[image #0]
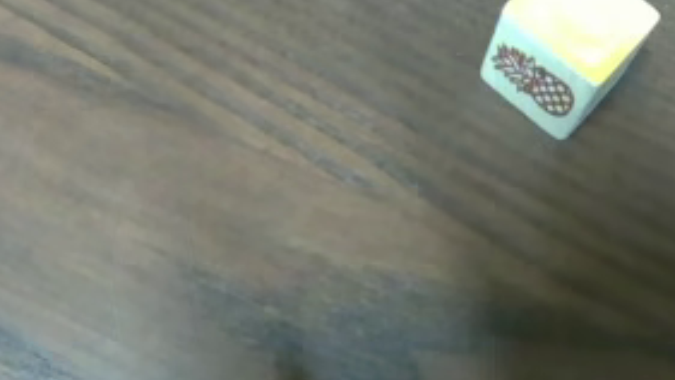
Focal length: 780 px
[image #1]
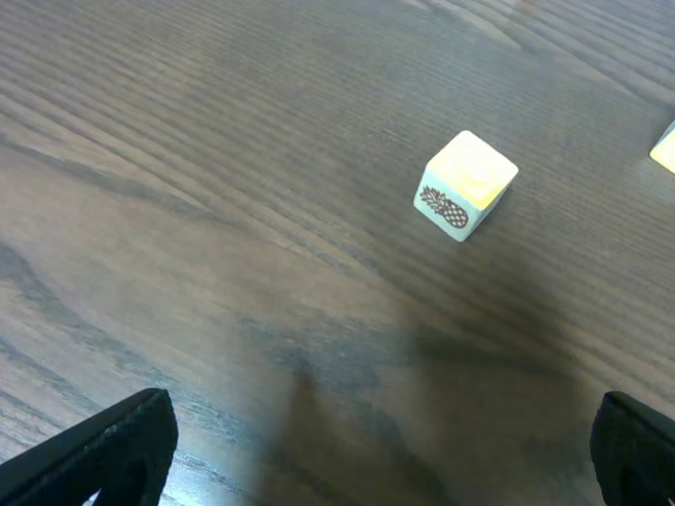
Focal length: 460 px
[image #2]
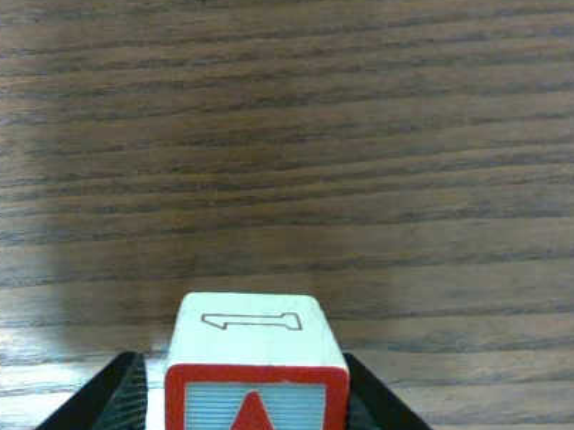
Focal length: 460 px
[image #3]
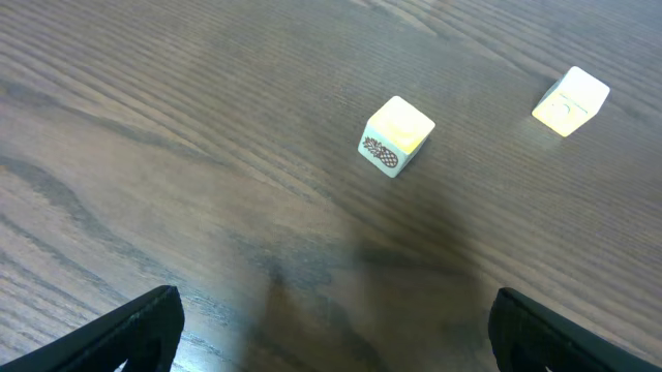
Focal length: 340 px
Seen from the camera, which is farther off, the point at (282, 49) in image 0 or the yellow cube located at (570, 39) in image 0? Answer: That's the point at (282, 49) in image 0.
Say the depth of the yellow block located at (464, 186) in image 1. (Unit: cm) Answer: Estimated at 17.8 cm.
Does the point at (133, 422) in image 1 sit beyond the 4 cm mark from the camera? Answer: yep
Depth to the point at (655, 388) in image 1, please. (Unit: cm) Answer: Looks like 17.7 cm.
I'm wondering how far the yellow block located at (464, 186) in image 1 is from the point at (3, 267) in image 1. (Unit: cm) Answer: ~18.2 cm
